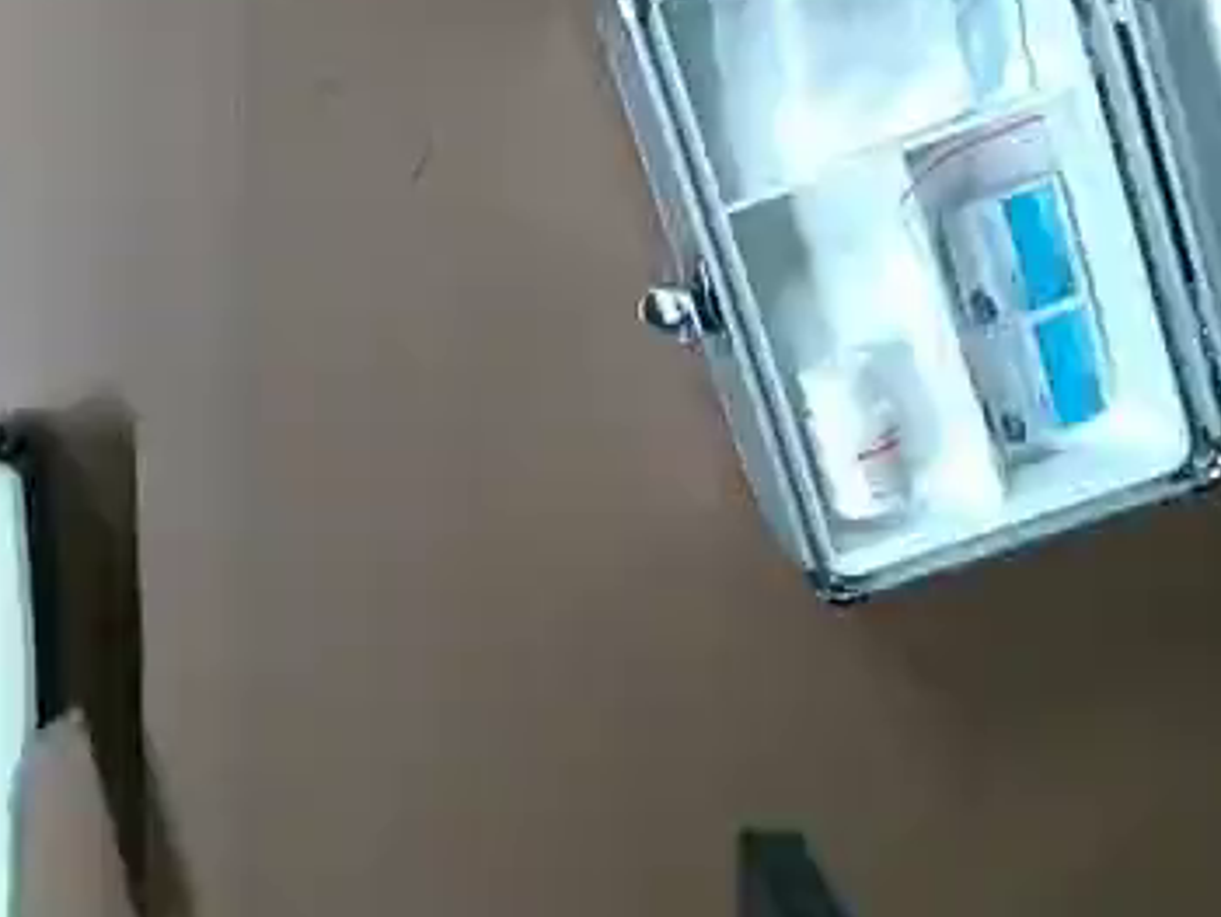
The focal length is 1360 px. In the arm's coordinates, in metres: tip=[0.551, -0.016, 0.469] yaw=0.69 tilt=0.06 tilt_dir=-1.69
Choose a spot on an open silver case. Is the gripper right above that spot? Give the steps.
Open silver case: at (954, 193)
Going straight down, the gripper lands at: (460, 329)
Offset right in the picture ≈ 0.188 m
Offset up in the picture ≈ 0.063 m
Picture right, in the arm's axes = (cos(yaw), sin(yaw)) = (cos(0.69), sin(0.69)) = (0.771, 0.637)
Picture up, in the arm's axes = (-sin(yaw), cos(yaw)) = (-0.637, 0.771)
Move = offset right · picture right + offset up · picture up = 0.188 · (0.771, 0.637) + 0.063 · (-0.637, 0.771) = (0.105, 0.168) m
Target = tip + move = (0.551, -0.016) + (0.105, 0.168) = (0.656, 0.152) m
Distance to move = √(0.105² + 0.168²) = 0.198 m
Lined up (within 0.02 m)? 0.198 ≥ 0.02, so no
